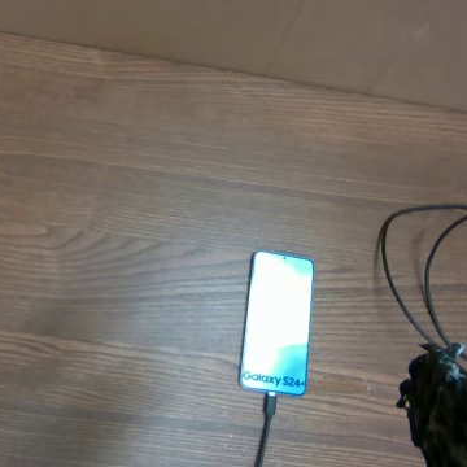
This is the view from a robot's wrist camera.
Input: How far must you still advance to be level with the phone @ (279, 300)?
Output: 33.9 centimetres in the pointing direction.
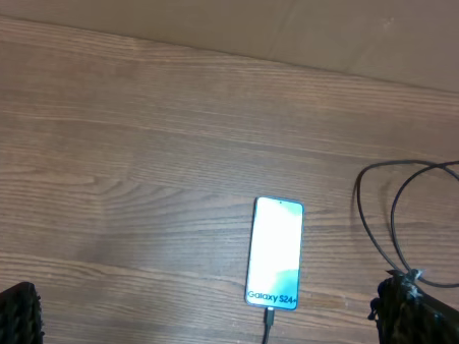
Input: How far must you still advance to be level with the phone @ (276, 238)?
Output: 33.5 centimetres in the pointing direction.
